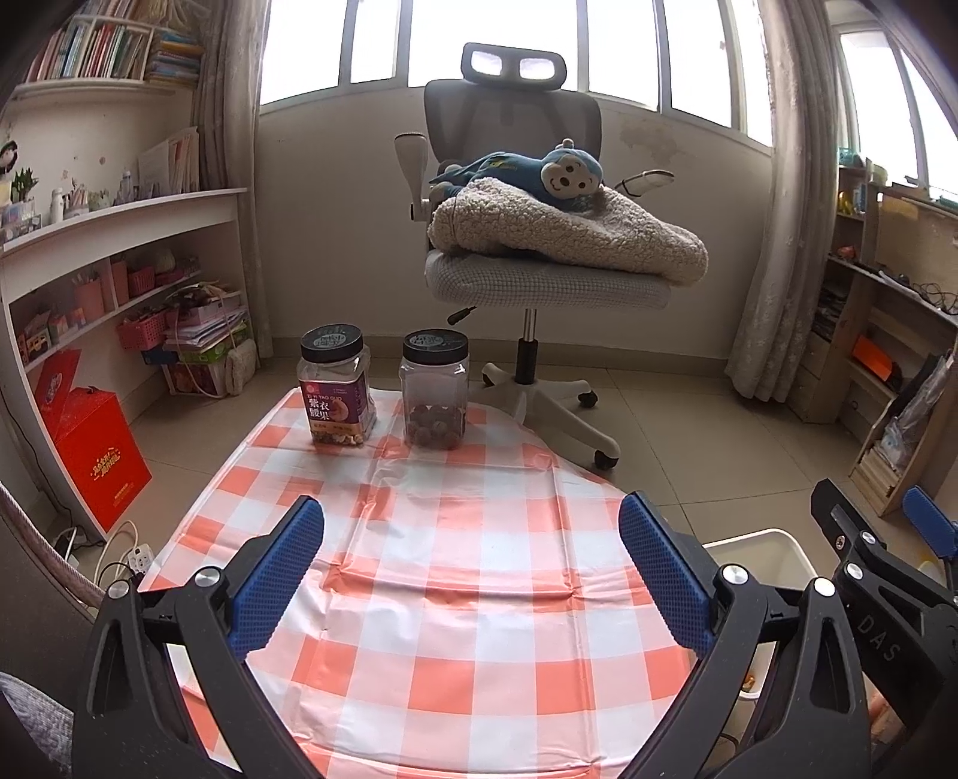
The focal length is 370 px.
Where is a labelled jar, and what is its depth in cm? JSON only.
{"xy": [336, 385], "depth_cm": 48.6}
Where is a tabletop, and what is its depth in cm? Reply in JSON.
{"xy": [454, 604], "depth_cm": 32.8}
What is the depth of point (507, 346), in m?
1.415
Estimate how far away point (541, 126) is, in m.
0.838
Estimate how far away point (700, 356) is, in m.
1.367
